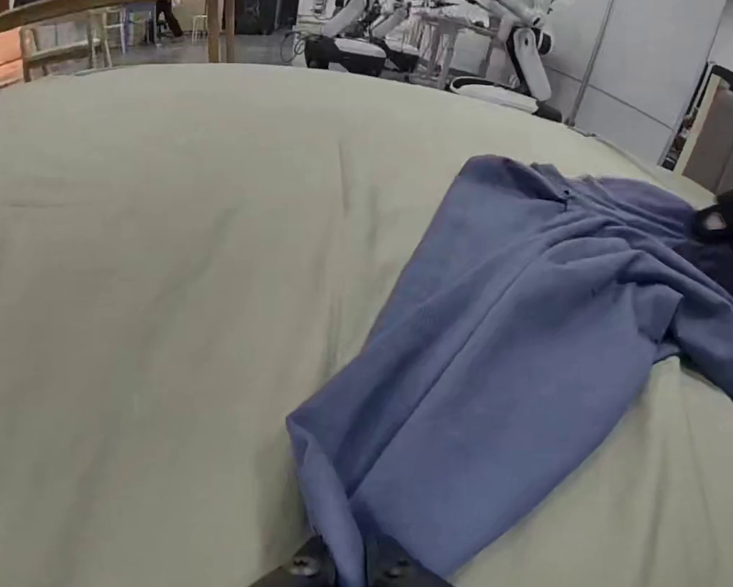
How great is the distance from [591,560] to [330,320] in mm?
151

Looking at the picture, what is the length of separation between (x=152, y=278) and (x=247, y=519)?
0.137 m

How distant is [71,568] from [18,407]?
2.88 inches

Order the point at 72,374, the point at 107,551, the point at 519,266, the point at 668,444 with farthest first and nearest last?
the point at 519,266
the point at 668,444
the point at 72,374
the point at 107,551

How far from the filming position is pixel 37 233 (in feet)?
0.699

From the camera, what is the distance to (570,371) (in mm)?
174

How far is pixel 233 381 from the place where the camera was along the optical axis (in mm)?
150

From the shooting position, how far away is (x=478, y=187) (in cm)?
34.5

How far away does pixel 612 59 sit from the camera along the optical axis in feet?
8.176

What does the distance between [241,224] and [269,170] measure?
96 millimetres

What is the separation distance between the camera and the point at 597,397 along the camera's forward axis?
0.542 feet

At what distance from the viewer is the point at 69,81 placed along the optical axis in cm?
71.9

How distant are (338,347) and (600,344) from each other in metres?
0.135

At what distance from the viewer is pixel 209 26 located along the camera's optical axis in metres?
1.379

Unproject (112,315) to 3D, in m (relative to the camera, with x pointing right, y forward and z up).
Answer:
(-0.118, 0.166, -0.006)

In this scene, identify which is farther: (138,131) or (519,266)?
(138,131)

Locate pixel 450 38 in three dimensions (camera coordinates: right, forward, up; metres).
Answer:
(0.804, 3.441, 2.484)

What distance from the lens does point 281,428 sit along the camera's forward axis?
5.38 inches

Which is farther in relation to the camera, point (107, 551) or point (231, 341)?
point (231, 341)

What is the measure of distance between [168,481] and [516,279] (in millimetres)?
185

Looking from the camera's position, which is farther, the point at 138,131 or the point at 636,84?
the point at 636,84

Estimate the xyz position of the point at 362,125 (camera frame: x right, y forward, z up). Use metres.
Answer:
(-0.004, 0.488, 0.212)

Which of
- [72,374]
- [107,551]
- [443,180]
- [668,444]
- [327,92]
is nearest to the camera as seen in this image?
[107,551]
